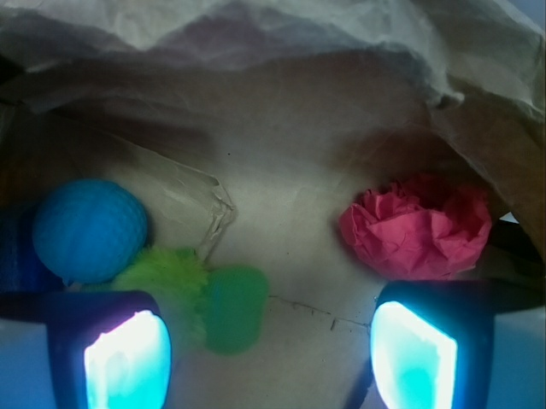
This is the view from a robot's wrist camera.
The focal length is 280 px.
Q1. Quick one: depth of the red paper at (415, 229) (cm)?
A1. It's roughly 10.4 centimetres from the lens.

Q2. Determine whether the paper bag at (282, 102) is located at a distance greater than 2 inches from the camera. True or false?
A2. true

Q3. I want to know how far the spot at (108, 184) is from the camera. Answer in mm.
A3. Depth: 107 millimetres.

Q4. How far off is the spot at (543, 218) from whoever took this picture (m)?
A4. Approximately 0.089 metres.

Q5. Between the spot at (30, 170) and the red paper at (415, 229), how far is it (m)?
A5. Around 0.165 metres.

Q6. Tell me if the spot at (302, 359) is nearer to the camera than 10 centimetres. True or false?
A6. false

